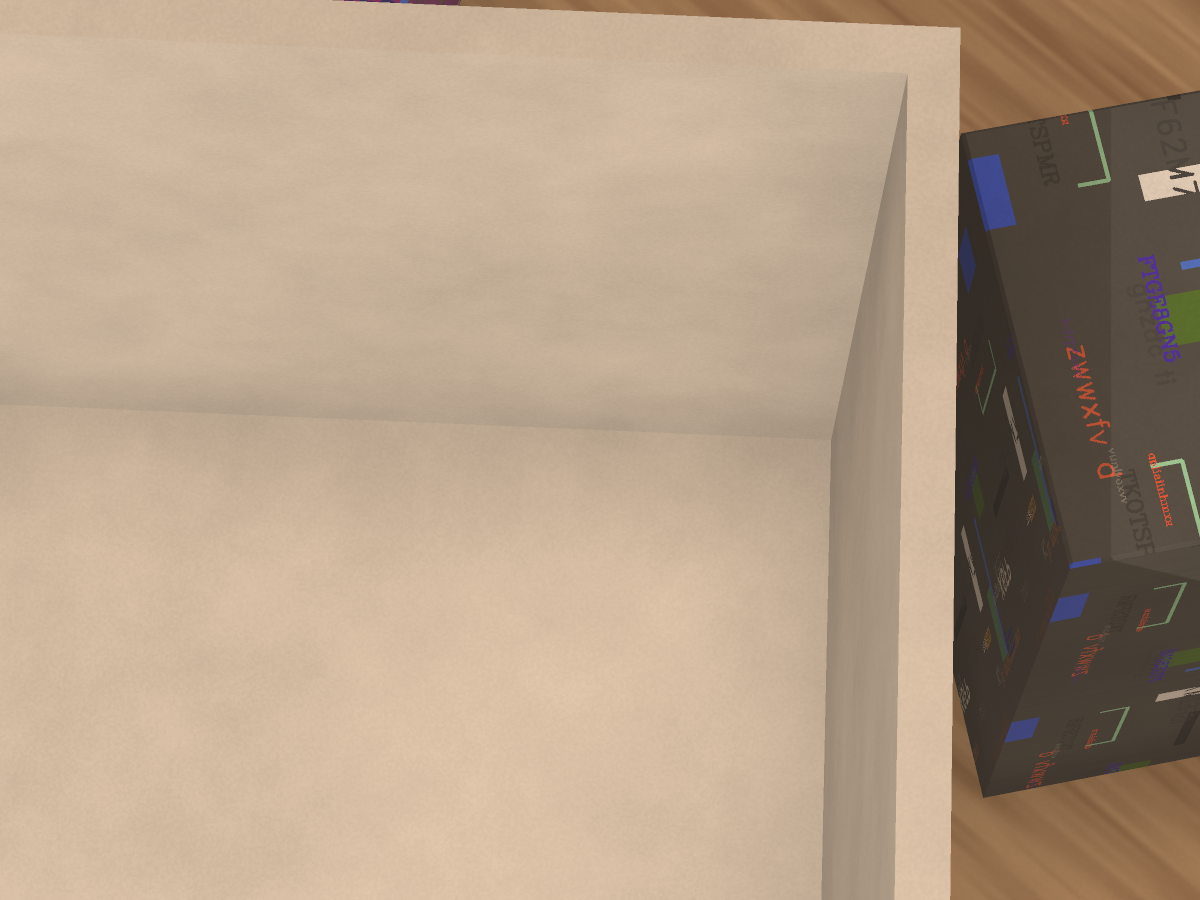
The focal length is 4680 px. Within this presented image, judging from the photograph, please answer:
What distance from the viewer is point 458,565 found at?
113.1 cm

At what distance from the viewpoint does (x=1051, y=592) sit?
0.978m

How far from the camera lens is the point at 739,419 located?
113.3 centimetres

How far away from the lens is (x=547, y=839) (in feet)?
3.638

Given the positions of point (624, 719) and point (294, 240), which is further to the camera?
point (624, 719)

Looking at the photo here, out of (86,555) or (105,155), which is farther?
(86,555)

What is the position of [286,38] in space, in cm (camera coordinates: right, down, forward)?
(-6.3, -8.3, 94.0)

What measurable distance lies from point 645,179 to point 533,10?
2.59 inches

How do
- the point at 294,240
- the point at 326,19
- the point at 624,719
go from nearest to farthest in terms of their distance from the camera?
the point at 326,19 → the point at 294,240 → the point at 624,719

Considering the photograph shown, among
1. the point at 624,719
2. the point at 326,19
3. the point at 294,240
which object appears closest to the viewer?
the point at 326,19

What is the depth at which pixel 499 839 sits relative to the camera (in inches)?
43.65

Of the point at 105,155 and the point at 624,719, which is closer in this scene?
the point at 105,155

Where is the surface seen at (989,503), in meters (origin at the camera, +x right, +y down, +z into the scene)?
(0.086, 0.012, 1.033)

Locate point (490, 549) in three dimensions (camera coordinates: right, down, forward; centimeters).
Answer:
(-2.6, 2.4, 113.3)

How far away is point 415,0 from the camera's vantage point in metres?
1.112

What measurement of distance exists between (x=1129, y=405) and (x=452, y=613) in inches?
8.78

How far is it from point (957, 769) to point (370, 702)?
141 millimetres

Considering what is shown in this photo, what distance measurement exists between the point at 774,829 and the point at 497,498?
0.347 ft

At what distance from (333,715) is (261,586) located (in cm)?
3.7

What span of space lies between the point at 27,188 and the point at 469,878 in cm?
20.5

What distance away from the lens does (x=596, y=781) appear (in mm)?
1114

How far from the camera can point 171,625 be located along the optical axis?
1.124 metres

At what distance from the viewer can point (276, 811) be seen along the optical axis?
1110 mm
